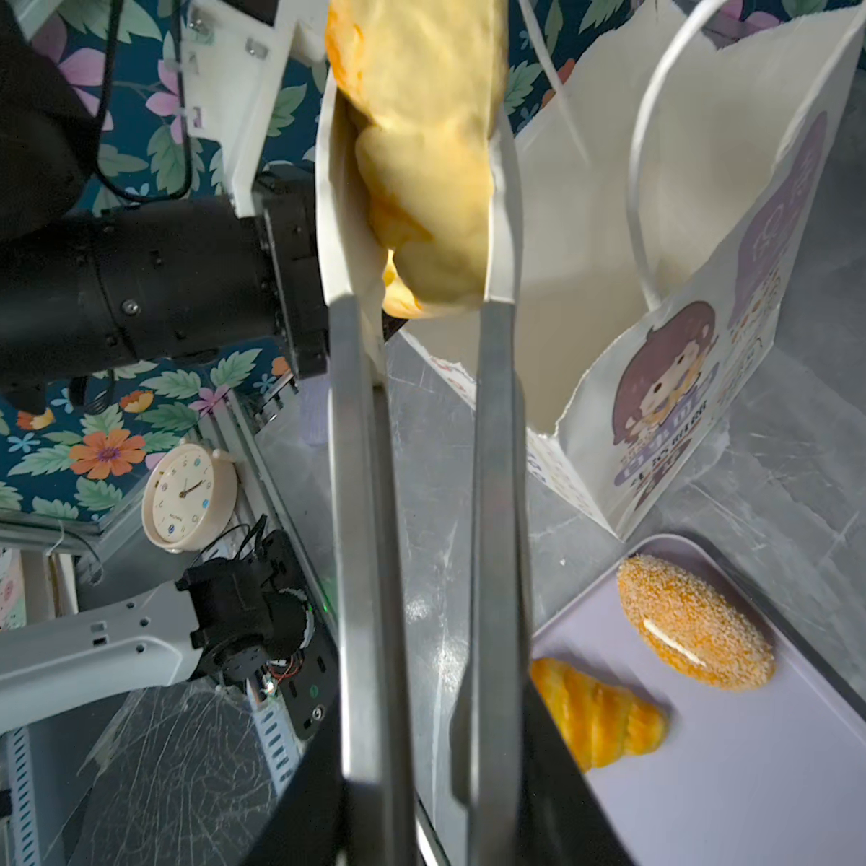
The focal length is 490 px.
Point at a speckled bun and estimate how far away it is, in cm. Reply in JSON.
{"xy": [701, 636], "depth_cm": 33.9}
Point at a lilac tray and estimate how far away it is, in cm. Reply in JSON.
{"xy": [773, 780], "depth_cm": 33.9}
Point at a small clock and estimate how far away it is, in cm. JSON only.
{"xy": [191, 488], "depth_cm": 61.0}
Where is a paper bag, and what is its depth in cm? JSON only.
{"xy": [643, 335], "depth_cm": 20.3}
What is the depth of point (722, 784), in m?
0.349
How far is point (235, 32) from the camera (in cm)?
17.0
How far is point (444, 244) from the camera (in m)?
0.126
